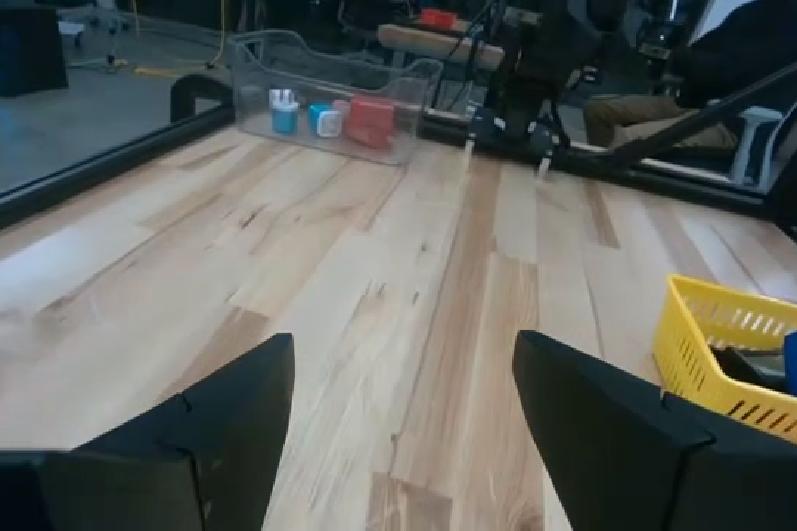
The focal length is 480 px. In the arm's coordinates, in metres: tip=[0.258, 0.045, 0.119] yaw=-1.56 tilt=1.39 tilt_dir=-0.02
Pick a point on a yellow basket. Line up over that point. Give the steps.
Yellow basket: pixel (713, 316)
Spot straight below the gripper: below the image
Error right in the image ≈ 0.250 m
Error up in the image ≈ 0.187 m
Image right, in the arm's axes = (cos(yaw), sin(yaw)) = (cos(-1.56), sin(-1.56)) = (0.011, -1.000)
Image up, in the arm's axes = (-sin(yaw), cos(yaw)) = (1.000, 0.011)
Move = error right × image right + error up × image up = 0.250 × (0.011, -1.000) + 0.187 × (1.000, 0.011) = (0.190, -0.248) m
Goal = tip + move = (0.258, 0.045) + (0.190, -0.248) = (0.448, -0.203) m
Distance to move = √(0.190² + (-0.248)²) = 0.312 m
Lined up to begin with (within 0.02 m)? 0.312 ≥ 0.02, so no
